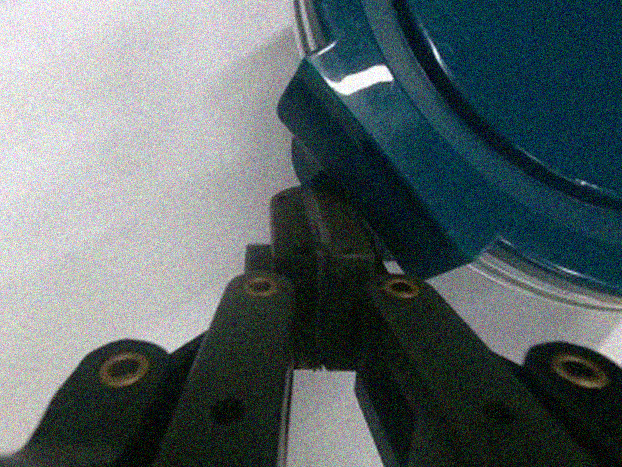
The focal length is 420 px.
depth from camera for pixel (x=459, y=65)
Close to 9.1 cm.
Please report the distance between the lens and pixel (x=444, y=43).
I'd say 9.2 cm.
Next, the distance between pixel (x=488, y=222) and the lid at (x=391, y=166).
Somewhere around 2.2 cm.
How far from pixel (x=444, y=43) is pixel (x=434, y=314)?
Roughly 5.7 cm in a straight line.
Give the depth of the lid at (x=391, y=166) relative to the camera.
Around 8.7 cm.
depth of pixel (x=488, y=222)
It's 8.7 cm away.
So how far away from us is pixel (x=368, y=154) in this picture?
Depth: 8.9 cm.
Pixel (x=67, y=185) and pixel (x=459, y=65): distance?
Close to 11.5 cm.
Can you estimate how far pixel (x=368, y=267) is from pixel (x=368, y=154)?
approx 2.4 cm
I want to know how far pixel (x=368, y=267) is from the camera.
It's about 8.3 cm away.
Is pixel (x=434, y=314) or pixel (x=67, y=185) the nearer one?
Pixel (x=434, y=314), I think.
